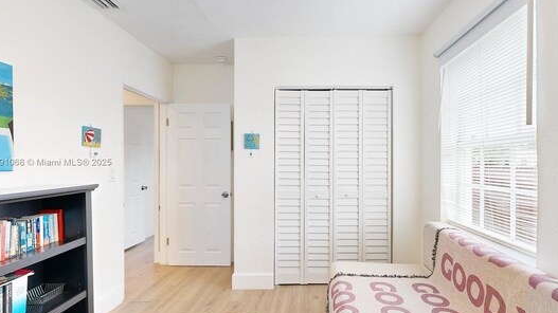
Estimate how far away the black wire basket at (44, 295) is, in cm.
172.3
